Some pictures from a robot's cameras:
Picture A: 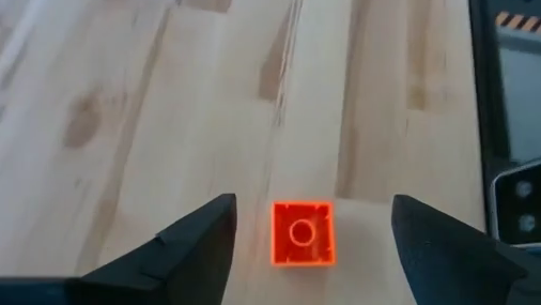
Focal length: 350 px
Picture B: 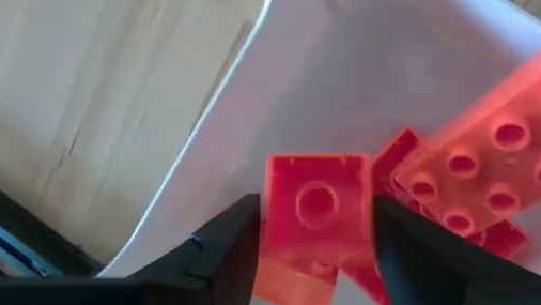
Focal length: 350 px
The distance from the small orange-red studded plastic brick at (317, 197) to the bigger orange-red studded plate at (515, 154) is 57 millimetres.
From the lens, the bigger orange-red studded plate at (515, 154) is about 92 millimetres away.
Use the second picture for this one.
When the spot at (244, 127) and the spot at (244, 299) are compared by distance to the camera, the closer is the spot at (244, 299).
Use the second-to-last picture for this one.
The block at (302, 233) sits 176 millimetres from the camera.
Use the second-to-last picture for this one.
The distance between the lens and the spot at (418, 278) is 88 millimetres.
